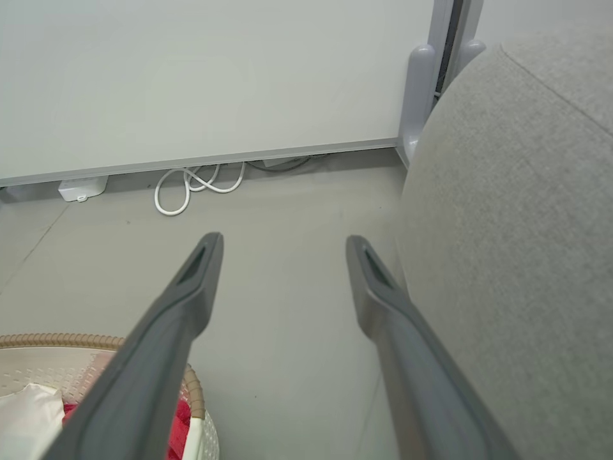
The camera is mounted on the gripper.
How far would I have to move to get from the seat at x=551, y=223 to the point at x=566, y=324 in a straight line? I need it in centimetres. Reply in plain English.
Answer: In the real scene, the seat at x=551, y=223 and the point at x=566, y=324 are separated by 4.4cm, point to point.
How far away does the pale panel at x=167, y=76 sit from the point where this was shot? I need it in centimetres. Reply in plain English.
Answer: Relative to the camera, the pale panel at x=167, y=76 sits at a depth of 49.4cm.
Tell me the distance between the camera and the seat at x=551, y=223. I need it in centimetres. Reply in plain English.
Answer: The estimated depth of the seat at x=551, y=223 from the camera is 14.4cm.
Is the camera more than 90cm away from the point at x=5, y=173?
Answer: Nope.
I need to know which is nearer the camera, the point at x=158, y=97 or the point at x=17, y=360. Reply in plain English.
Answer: When the point at x=158, y=97 and the point at x=17, y=360 are compared by distance to the camera, the closer is the point at x=17, y=360.
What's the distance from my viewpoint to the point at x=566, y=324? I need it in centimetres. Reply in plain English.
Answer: The distance from the camera to the point at x=566, y=324 is 12.8cm.
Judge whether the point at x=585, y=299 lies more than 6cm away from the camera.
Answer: Yep.
